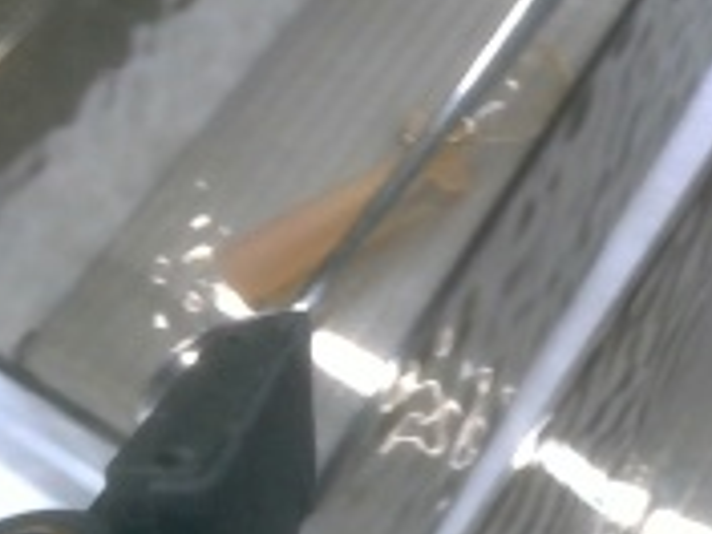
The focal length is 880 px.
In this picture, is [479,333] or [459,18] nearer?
[479,333]

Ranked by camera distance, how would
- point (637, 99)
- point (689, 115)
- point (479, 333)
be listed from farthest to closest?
1. point (689, 115)
2. point (637, 99)
3. point (479, 333)

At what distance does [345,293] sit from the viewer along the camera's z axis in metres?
0.268

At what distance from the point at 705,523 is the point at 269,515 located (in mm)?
158

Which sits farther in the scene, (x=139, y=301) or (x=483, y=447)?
(x=139, y=301)

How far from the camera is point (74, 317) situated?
0.293 m

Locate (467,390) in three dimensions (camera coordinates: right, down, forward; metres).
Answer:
(0.026, 0.029, 0.201)

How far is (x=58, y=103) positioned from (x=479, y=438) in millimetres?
156

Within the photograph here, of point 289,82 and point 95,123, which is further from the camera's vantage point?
point 289,82

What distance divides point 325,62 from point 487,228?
0.163m

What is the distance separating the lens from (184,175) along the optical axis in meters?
0.312

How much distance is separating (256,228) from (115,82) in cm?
6.1

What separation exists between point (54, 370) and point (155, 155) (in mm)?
78

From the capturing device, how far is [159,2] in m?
0.288

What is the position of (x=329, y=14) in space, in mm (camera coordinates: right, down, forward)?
(-8, -93, 335)

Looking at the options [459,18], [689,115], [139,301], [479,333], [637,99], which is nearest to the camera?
[479,333]

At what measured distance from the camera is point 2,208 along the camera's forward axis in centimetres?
26.8

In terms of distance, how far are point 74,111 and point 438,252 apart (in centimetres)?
11.6

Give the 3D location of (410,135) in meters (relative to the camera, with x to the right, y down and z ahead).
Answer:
(0.019, -0.043, 0.294)

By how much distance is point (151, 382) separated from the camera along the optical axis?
27.1 cm

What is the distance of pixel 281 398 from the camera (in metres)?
0.090

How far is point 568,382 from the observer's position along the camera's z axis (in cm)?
15.6

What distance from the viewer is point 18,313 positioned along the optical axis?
11.33 inches
